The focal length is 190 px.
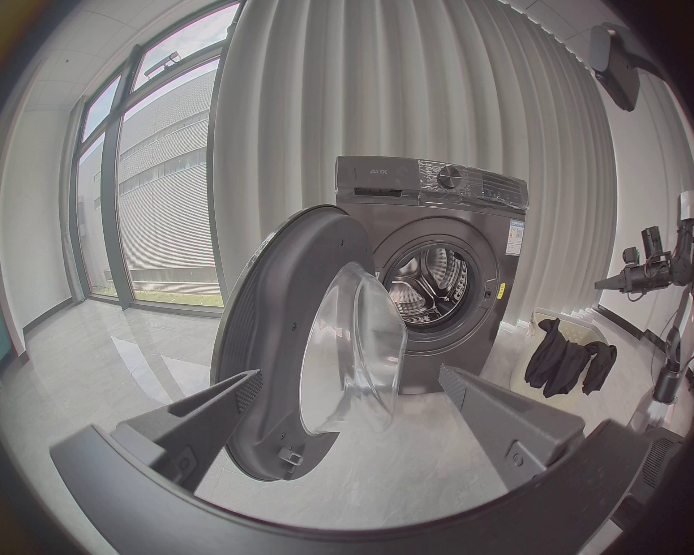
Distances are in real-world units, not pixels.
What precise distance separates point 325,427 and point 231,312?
196mm

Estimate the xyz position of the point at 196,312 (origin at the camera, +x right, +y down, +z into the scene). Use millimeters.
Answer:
(-1189, 274, 1233)

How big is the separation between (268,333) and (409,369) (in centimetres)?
63.4

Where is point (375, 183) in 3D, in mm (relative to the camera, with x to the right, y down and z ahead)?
(71, -233, 435)

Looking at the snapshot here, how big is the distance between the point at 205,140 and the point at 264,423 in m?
1.53

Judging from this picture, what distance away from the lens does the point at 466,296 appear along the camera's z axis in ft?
1.87

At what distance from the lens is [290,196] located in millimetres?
835

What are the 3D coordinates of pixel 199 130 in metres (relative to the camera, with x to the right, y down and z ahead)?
(-0.993, -0.992, 0.850)

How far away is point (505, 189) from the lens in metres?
0.41

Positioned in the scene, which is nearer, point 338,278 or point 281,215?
point 338,278

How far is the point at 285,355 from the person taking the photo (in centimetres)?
15.6

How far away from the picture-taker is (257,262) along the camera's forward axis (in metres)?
0.14

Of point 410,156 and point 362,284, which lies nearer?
point 362,284

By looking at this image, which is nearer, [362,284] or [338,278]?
[338,278]

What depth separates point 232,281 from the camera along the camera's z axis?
0.96 meters

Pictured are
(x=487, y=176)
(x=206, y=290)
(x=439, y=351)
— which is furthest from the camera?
(x=206, y=290)

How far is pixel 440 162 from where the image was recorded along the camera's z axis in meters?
0.42

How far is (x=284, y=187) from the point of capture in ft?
2.75

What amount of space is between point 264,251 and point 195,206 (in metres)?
1.43

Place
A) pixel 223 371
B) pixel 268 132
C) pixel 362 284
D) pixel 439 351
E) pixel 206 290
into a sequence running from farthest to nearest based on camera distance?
1. pixel 206 290
2. pixel 268 132
3. pixel 439 351
4. pixel 362 284
5. pixel 223 371

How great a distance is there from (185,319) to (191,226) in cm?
72.0

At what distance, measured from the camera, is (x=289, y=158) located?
0.77 meters

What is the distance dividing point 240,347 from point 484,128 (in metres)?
1.32
